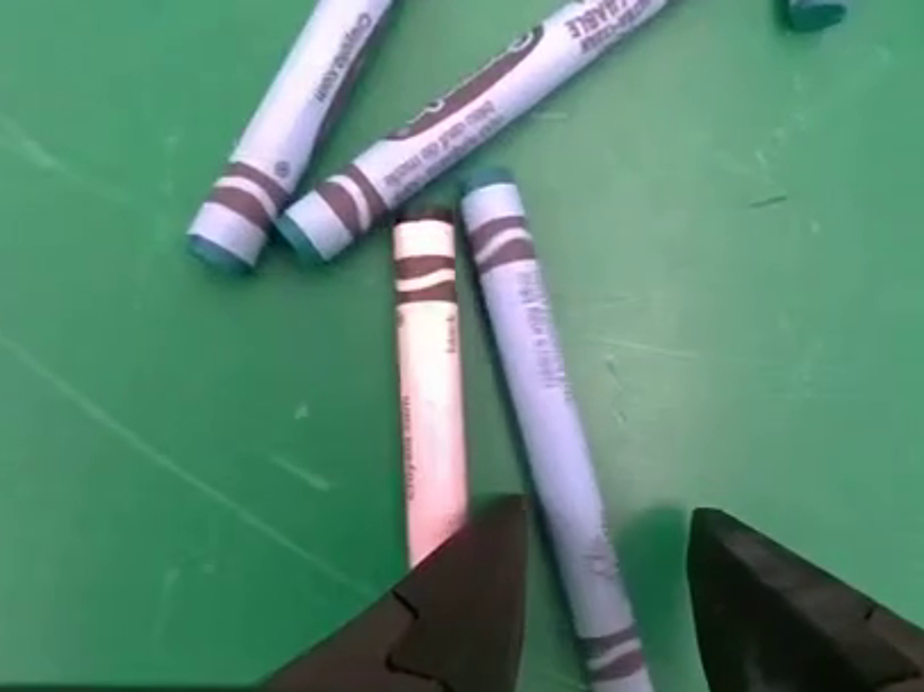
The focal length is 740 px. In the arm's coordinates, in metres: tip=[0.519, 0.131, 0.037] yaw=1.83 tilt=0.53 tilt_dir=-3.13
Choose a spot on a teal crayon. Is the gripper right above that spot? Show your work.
Teal crayon: at (556, 465)
Where the gripper would land: (603, 537)
Error right in the picture ≈ -0.008 m
Error up in the picture ≈ 0.010 m
Picture right, in the arm's axes = (cos(yaw), sin(yaw)) = (cos(1.83), sin(1.83)) = (-0.256, 0.967)
Picture up, in the arm's axes = (-sin(yaw), cos(yaw)) = (-0.967, -0.256)
Move = error right * picture right + error up * picture up = -0.008 * (-0.256, 0.967) + 0.010 * (-0.967, -0.256) = (-0.008, -0.010) m
Target = tip + move = (0.519, 0.131) + (-0.008, -0.010) = (0.511, 0.121) m
Distance to move = sqrt((-0.008)^2 + (-0.010)^2) = 0.013 m
Lined up (within 0.02 m)? 0.013 < 0.02, so yes
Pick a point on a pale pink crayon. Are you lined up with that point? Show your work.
Pale pink crayon: at (426, 381)
Where the gripper would land: (603, 537)
Error right in the picture ≈ -0.026 m
Error up in the picture ≈ 0.021 m
Picture right, in the arm's axes = (cos(yaw), sin(yaw)) = (cos(1.83), sin(1.83)) = (-0.256, 0.967)
Picture up, in the arm's axes = (-sin(yaw), cos(yaw)) = (-0.967, -0.256)
Move = error right * picture right + error up * picture up = -0.026 * (-0.256, 0.967) + 0.021 * (-0.967, -0.256) = (-0.014, -0.031) m
Target = tip + move = (0.519, 0.131) + (-0.014, -0.031) = (0.505, 0.100) m
Distance to move = sqrt((-0.014)^2 + (-0.031)^2) = 0.034 m
Lined up (within 0.02 m)? 0.034 >= 0.02, so no
